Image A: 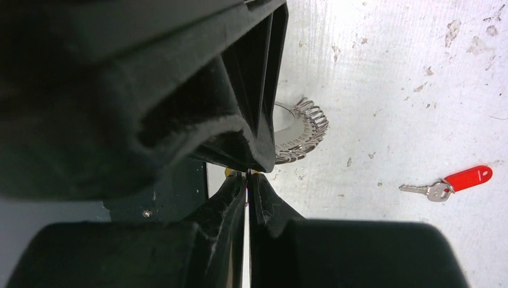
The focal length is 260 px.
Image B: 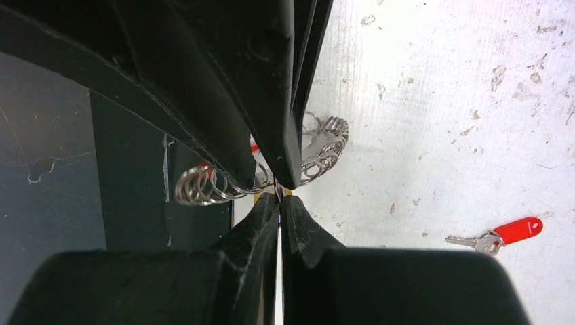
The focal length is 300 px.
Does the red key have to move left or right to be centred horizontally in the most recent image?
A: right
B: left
B
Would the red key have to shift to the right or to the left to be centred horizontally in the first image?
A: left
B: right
A
